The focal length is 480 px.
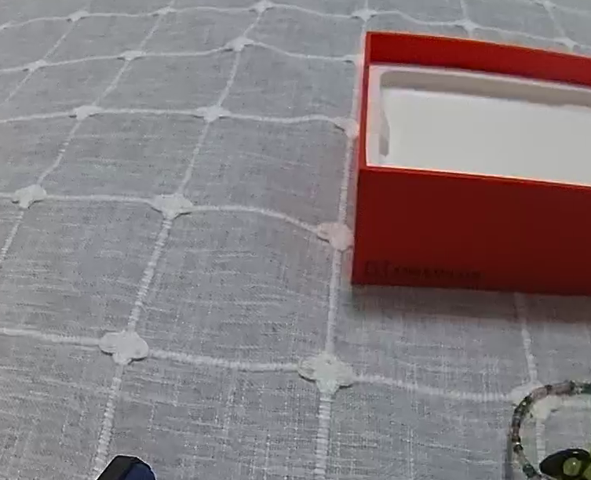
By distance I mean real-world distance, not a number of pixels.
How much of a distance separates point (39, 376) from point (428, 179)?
0.151 m

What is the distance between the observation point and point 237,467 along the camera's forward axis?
166 millimetres

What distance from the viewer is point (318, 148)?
0.270 m

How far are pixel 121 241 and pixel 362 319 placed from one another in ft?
0.342

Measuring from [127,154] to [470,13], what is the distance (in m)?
0.263

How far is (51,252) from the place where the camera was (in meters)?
0.230

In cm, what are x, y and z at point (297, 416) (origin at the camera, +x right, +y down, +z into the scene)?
(0.0, 5.5, 17.7)

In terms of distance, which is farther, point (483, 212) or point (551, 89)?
point (551, 89)

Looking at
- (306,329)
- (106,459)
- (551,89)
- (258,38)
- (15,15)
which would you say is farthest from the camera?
(15,15)

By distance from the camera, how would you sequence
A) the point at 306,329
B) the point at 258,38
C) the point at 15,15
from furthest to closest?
the point at 15,15 > the point at 258,38 > the point at 306,329

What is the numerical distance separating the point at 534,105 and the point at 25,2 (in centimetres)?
43.0

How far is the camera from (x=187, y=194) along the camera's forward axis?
250mm

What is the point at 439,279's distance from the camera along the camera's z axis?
0.211 metres

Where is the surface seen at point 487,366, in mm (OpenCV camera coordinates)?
(66, 43, 187)

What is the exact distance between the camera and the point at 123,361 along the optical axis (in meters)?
0.193

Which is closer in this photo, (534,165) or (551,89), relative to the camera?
(534,165)

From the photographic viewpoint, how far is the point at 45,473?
166 mm

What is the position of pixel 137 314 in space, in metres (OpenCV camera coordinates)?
(-0.059, 0.027, 0.207)

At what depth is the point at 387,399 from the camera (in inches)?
7.07

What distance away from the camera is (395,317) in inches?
8.04

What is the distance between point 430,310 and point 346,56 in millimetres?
185

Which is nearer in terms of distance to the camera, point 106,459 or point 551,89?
point 106,459

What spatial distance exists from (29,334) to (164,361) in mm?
58
